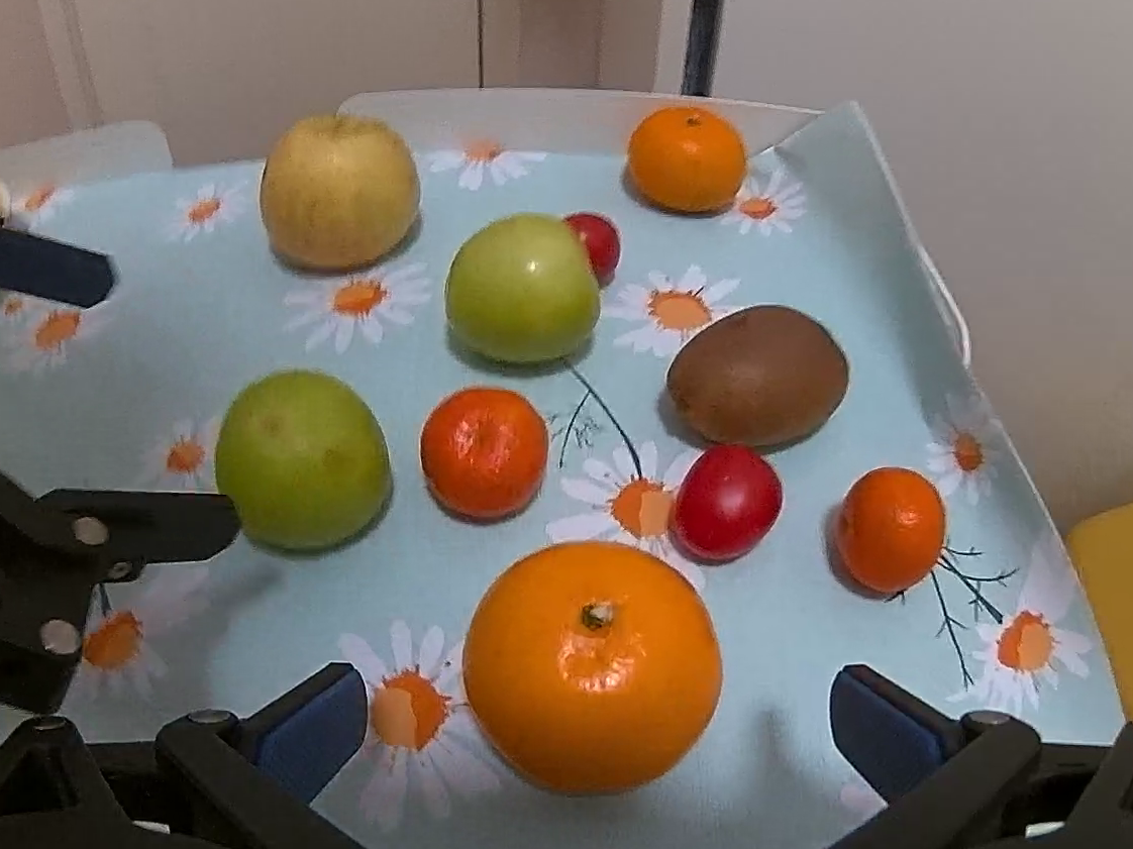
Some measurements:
Operator: If the photo were cut along a vertical line running between the kiwi seen at (756,375) and the yellow pear seen at (337,188), which piece would hold the yellow pear seen at (337,188), the left or right one?
Robot: left
Operator: If the aim is to nudge the yellow pear seen at (337,188) so it ends up nearer the large orange seen at (593,665), should the gripper contact the yellow pear seen at (337,188) on its left or right side from the camera's perspective?
Robot: left
Operator: If pixels are streamed from the bottom row upward, does the kiwi seen at (756,375) arrive after the yellow pear seen at (337,188)?
Robot: no
